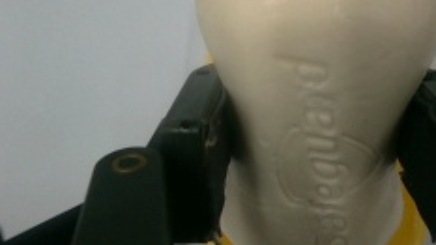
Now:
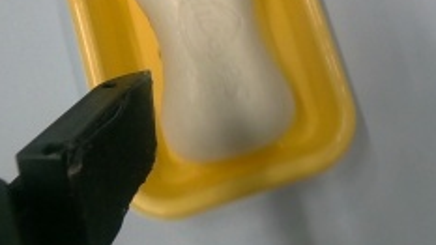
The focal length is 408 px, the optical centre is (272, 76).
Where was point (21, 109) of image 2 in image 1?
[129, 108]
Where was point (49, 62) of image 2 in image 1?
[165, 75]
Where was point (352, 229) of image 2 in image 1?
out of view
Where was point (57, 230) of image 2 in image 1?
on the gripper
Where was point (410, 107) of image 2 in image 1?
out of view
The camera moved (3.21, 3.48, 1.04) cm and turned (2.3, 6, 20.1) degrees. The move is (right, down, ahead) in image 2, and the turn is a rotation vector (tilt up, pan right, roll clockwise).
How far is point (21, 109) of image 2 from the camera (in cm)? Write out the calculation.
Same point in image 1: (129, 108)
Lens distortion: small
Corrected for the turn = (129, 108) rotated by (-2.3, -6, -20.1) degrees = (103, 183)
Parallax in x = 103 - 21 = 82 px
Pixels from centre = 103 - 272 = -169 px
Depth = (focal length * move right - pixels from centre * move ahead) / parallax = (408 * 3.21 - (-169) * 1.04) / 82 = (1309.68 - (-175.76)) / 82 = 1485.44 / 82 = 18.1 cm
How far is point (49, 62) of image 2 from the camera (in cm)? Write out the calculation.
Same point in image 1: (165, 75)
Lens distortion: small
Corrected for the turn = (165, 75) rotated by (-2.3, -6, -20.1) degrees = (128, 137)
Parallax in x = 128 - 49 = 79 px
Pixels from centre = 128 - 272 = -144 px
Depth = (focal length * move right - pixels from centre * move ahead) / parallax = (408 * 3.21 - (-144) * 1.04) / 79 = (1309.68 - (-149.76)) / 79 = 1459.44 / 79 = 18.5 cm
